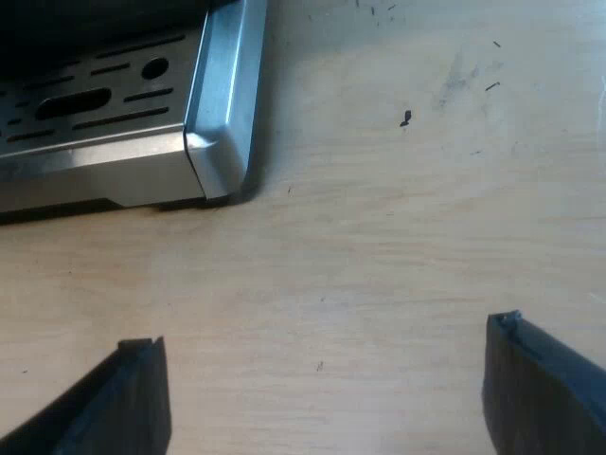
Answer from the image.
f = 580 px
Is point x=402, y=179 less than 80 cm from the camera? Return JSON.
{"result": true}

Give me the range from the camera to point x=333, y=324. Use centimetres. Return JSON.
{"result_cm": 31}

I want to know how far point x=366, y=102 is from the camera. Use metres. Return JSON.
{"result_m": 0.39}

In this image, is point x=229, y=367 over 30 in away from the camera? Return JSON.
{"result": false}

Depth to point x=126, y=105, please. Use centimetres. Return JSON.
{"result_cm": 36}

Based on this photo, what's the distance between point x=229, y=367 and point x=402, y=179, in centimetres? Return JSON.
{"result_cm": 15}

